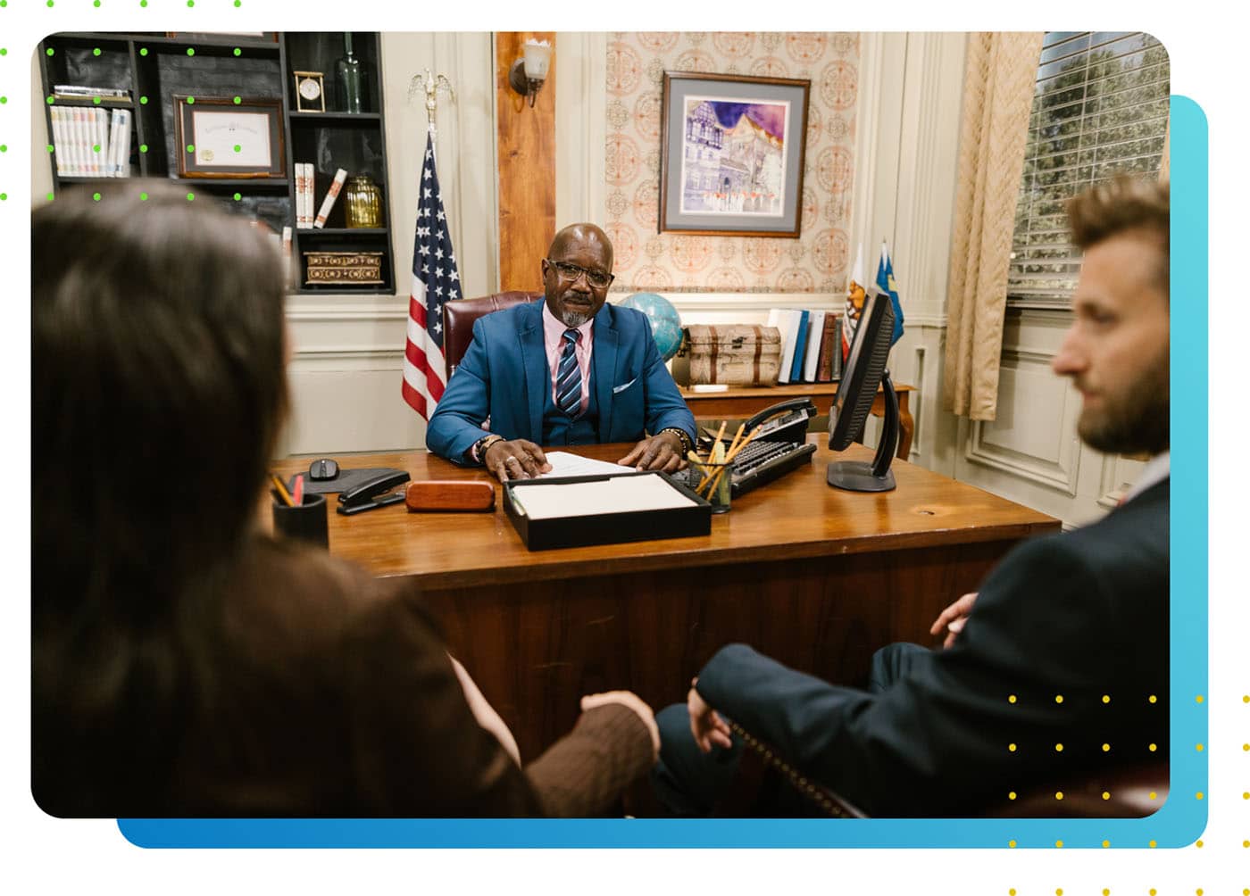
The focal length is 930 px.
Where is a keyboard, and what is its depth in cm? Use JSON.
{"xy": [762, 465], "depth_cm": 166.3}
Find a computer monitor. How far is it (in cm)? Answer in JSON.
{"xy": [862, 399], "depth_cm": 152.0}
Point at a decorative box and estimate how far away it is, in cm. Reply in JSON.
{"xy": [730, 355], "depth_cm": 292.7}
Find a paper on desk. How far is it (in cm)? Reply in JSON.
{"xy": [599, 498], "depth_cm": 139.4}
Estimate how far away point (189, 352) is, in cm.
83.8
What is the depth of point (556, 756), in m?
1.098
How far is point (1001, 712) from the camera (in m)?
0.943
